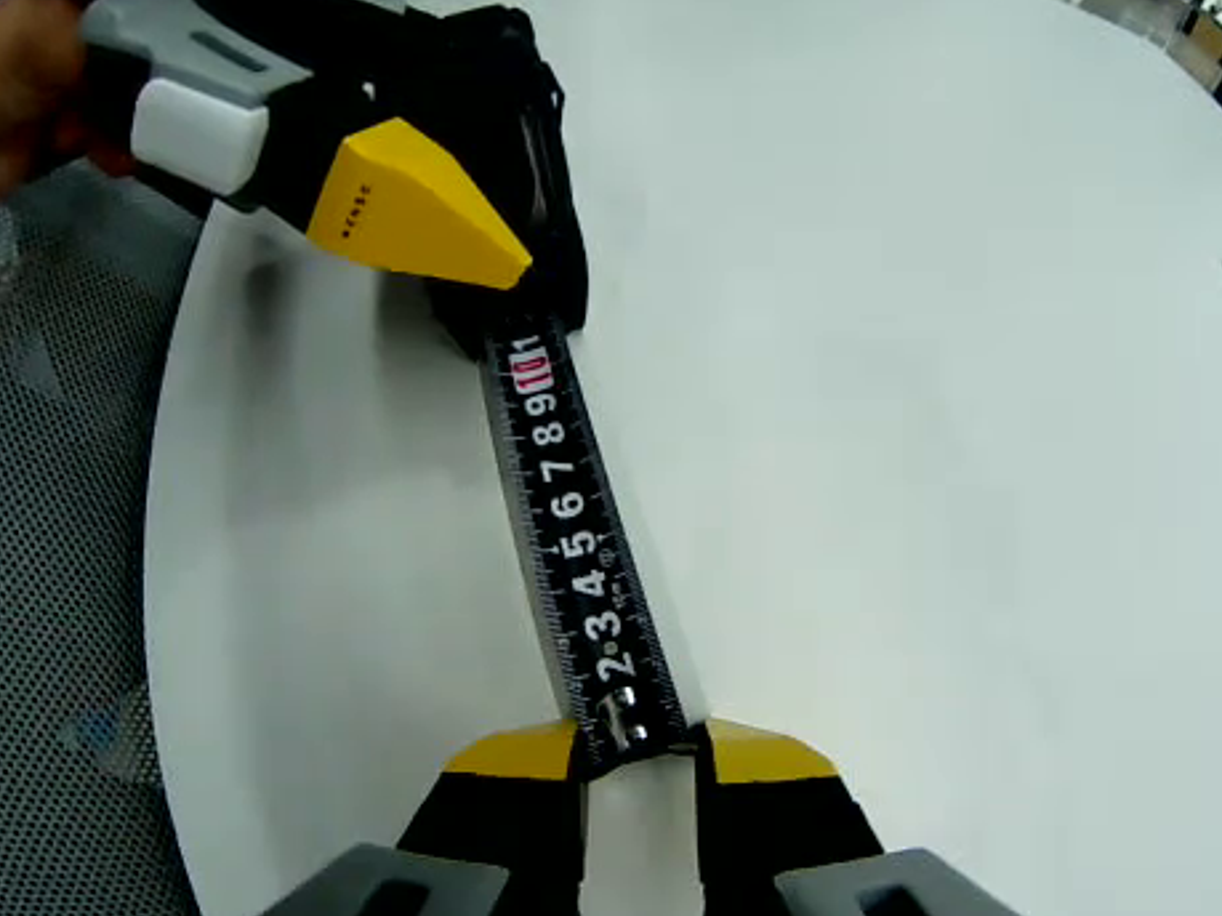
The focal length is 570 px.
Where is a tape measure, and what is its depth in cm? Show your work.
Pixel: (600, 643)
Endpoints: (521, 560), (621, 529)
Size in the image = √((621 − 521)² + (560 − 529)²) = 105 px
Actual size ≈ 2.4 cm
Distance from the camera = focal length × actual size ÷ size in the image = 570 × 2.4 ÷ 105 = 13.0 cm
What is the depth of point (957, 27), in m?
0.280
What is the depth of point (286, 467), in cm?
15.5
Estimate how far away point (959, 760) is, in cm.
11.7
